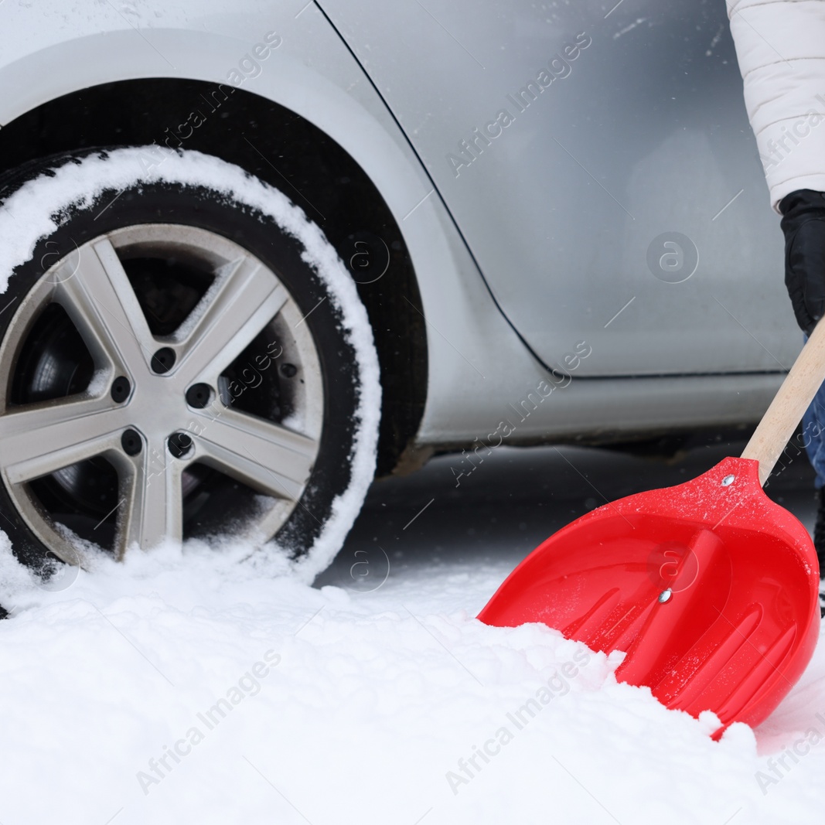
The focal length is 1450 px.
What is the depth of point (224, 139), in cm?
176.2
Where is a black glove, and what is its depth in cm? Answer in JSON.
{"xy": [823, 265], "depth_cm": 173.9}
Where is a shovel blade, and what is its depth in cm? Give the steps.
Pixel: (683, 591)
Opposite edges: (509, 574), (816, 611)
Apparent span = sqrt((816 - 509)^2 + (611 - 574)^2) = 309 px
True span ≈ 34.3 cm
Depth = focal length * true span / apparent span = 1450 * 34.3 / 309 = 161.0 cm
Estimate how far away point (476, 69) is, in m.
1.793
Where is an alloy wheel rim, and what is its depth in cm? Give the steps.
Pixel: (156, 395)
Opposite edges: (2, 482), (309, 313)
Apparent span = sqrt((309 - 2)^2 + (482 - 313)^2) = 350 px
True span ≈ 41.4 cm
Depth = focal length * true span / apparent span = 1450 * 41.4 / 350 = 171.5 cm
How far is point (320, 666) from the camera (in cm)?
142.8
